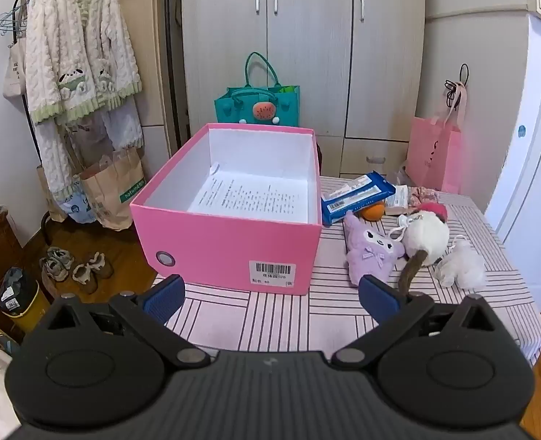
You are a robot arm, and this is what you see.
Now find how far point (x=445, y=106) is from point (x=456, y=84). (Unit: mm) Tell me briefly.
The vector from point (x=456, y=84) to point (x=445, y=106) has a length of 109 mm.

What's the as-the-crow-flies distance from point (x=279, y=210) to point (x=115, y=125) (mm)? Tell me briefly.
The distance from point (x=279, y=210) to point (x=115, y=125) is 1112 mm.

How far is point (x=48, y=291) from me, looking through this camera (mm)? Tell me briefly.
Point (x=48, y=291) is at a depth of 918 mm.

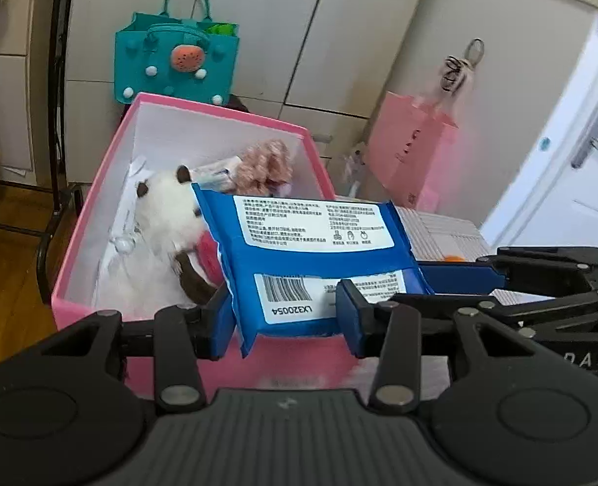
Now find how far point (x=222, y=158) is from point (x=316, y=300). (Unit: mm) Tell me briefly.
The vector from point (x=316, y=300) to point (x=222, y=158) has a length of 318 mm.

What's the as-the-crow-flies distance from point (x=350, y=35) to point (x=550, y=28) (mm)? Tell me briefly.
The distance from point (x=350, y=35) to point (x=550, y=28) is 642 mm.

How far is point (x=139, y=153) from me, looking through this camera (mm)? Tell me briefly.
Point (x=139, y=153) is at a depth of 409 mm.

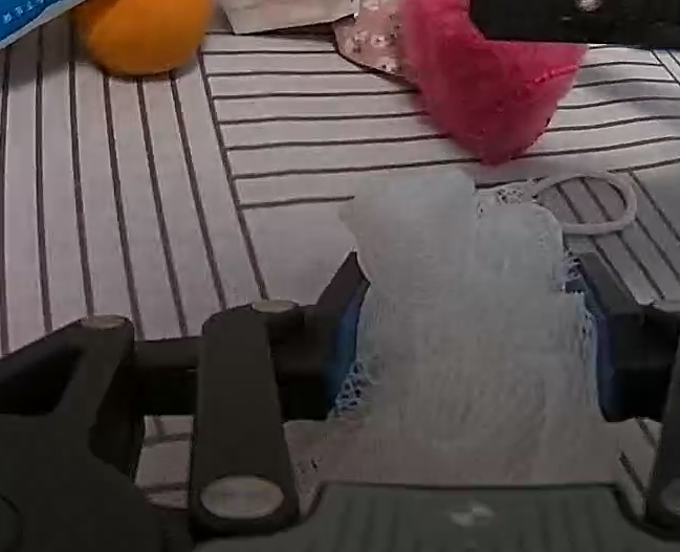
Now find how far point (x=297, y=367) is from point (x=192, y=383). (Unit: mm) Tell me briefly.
The vector from point (x=192, y=383) to point (x=297, y=367) has a length of 16 mm.

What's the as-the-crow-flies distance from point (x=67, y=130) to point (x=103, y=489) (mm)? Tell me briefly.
The distance from point (x=67, y=130) to point (x=103, y=489) is 160 mm.

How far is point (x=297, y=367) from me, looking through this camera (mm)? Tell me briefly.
Point (x=297, y=367) is at a depth of 109 mm.

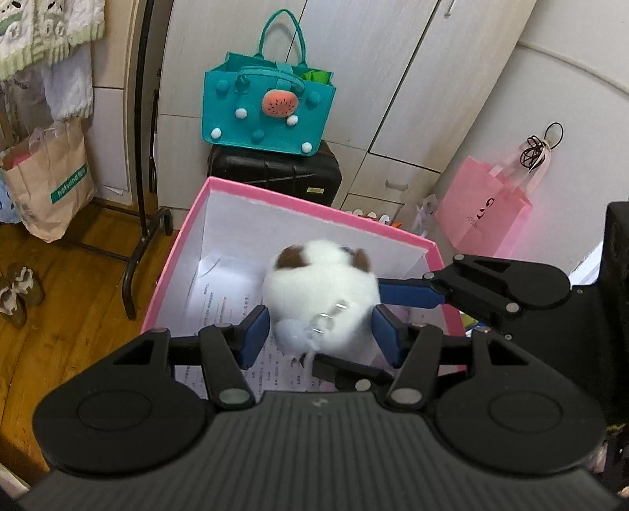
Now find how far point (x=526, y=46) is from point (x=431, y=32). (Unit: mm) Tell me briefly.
The vector from point (x=431, y=32) to point (x=526, y=46) has a length of 412 mm.

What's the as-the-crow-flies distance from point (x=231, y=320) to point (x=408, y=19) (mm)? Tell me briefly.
The distance from point (x=231, y=320) to point (x=408, y=19) is 880 mm.

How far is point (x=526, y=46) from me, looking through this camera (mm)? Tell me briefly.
Point (x=526, y=46) is at a depth of 667 mm.

